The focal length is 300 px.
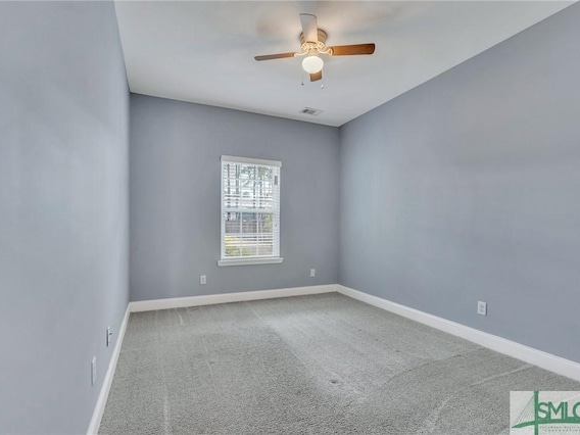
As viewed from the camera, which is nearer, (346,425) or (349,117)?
(346,425)

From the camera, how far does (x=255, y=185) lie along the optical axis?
446cm

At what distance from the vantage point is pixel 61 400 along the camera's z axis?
3.56ft

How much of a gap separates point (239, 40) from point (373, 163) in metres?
2.43

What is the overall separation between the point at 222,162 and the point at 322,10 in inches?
94.8

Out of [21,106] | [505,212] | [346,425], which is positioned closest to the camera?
[21,106]

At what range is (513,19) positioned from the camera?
7.92 ft

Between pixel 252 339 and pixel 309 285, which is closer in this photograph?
pixel 252 339

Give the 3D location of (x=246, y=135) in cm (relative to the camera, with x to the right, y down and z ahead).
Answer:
(-63, -119, 439)

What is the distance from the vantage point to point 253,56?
295cm

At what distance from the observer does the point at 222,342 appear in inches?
112

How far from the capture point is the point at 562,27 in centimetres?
232

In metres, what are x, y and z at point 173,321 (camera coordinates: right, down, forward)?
(-1.32, 1.17, 3.44)

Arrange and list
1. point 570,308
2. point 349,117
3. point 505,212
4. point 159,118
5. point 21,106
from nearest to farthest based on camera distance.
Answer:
point 21,106, point 570,308, point 505,212, point 159,118, point 349,117

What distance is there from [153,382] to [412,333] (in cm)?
244

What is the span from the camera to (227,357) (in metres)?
2.54

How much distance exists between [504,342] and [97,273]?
3206 mm

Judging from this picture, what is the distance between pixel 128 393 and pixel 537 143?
357 cm

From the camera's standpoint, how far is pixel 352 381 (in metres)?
2.18

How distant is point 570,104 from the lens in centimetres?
229

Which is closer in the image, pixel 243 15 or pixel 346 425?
pixel 346 425

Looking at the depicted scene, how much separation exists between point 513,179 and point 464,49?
4.19ft

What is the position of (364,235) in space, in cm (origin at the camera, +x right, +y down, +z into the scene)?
(108, 26, 446)
